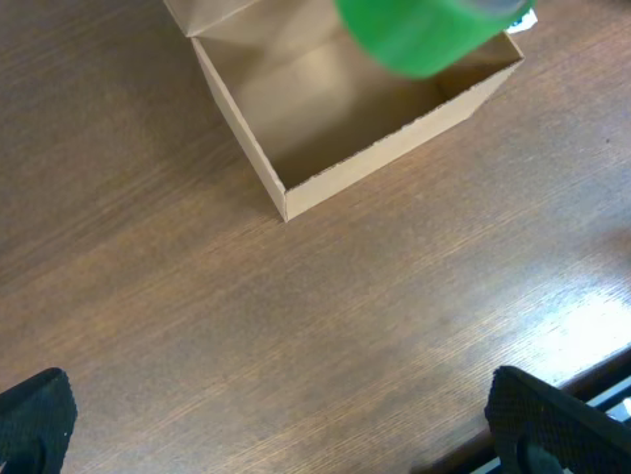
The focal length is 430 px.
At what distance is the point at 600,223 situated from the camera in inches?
15.54

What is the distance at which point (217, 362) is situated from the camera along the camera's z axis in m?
0.363

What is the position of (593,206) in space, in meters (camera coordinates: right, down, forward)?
(0.248, -0.028, 0.396)

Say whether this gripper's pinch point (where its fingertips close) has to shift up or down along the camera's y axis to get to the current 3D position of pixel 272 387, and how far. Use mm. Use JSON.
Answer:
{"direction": "down", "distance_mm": 95}

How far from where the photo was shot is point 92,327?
361 millimetres

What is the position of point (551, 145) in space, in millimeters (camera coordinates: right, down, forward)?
(214, -83, 401)

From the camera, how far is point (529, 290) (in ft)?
1.262

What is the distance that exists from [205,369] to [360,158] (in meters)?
0.219

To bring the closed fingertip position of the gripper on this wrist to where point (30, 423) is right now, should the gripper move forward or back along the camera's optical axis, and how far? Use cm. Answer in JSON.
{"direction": "back", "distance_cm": 1.9}

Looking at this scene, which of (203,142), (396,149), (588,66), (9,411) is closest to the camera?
(9,411)

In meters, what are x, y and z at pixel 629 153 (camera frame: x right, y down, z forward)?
(0.284, -0.076, 0.404)

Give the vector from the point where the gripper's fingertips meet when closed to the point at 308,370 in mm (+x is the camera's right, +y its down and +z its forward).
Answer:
(1, 81, 272)

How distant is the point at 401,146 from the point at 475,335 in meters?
0.174

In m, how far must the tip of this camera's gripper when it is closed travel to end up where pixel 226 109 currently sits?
0.282

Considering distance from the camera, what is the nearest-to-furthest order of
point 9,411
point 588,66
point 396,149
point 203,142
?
point 9,411
point 396,149
point 203,142
point 588,66

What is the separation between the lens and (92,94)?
38.7cm

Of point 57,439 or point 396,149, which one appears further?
point 396,149

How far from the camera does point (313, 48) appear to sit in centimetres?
40.1

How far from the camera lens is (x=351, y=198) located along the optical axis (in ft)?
1.267

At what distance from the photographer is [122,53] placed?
0.393 m

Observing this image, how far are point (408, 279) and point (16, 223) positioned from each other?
35.6 centimetres

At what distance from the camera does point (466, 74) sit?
1.181ft

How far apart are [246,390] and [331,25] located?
0.329 metres

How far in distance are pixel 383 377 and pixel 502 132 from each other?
245 mm

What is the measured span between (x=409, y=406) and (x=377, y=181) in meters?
0.197

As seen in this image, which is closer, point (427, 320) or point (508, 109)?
point (427, 320)

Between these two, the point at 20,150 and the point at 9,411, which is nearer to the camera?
the point at 9,411
